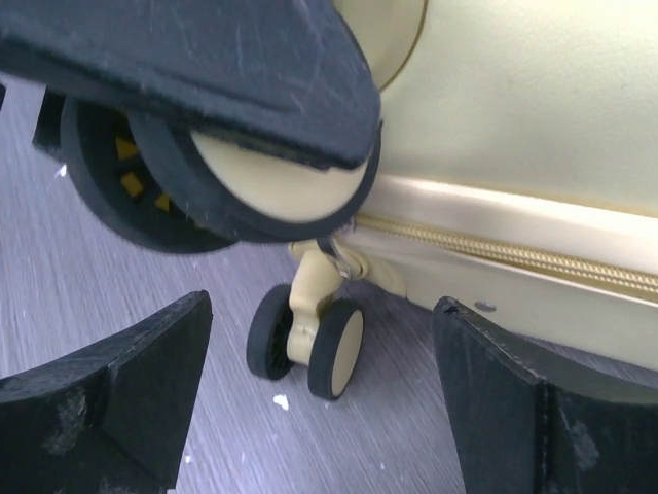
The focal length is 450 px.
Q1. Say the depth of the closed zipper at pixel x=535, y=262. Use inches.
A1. around 5.4 inches

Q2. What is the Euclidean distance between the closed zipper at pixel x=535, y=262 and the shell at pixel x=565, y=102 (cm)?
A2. around 5.3 centimetres

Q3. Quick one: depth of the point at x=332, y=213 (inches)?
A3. around 3.3 inches

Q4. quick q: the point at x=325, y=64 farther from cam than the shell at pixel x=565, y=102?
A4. no

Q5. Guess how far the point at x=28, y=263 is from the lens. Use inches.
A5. around 13.4 inches

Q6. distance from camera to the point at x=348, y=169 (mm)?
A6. around 69 millimetres

